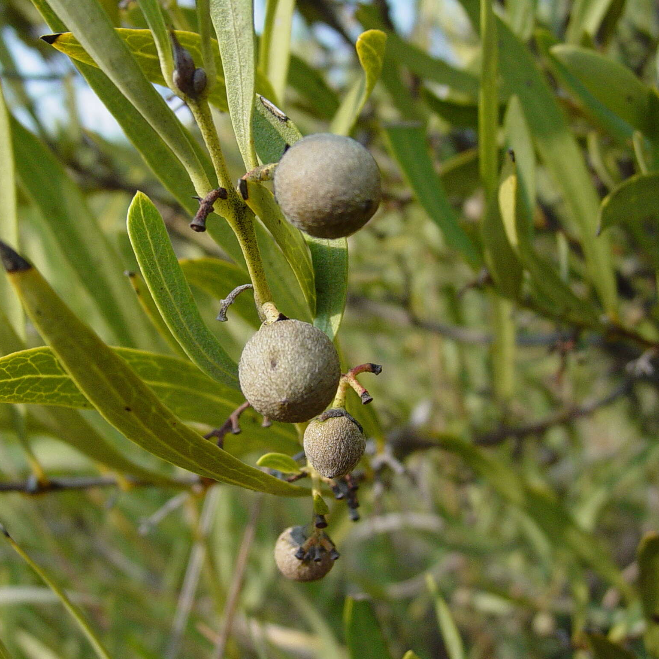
range to pixel column 173, row 376 (centimeters): 15.2
depth reading for the yellow-green leaf at column 127, row 388 (centimeters): 11.1
depth diff pixel column 620, row 206 - pixel column 232, row 472 (centimeters): 4.1
measured depth of the greenish-grey fruit at column 328, row 185 (centimeters): 10.7
depth to the cluster of fruit at column 301, row 348 (centimeters): 11.0
camera-to-pixel column 24, row 281 distance (centimeters): 9.9
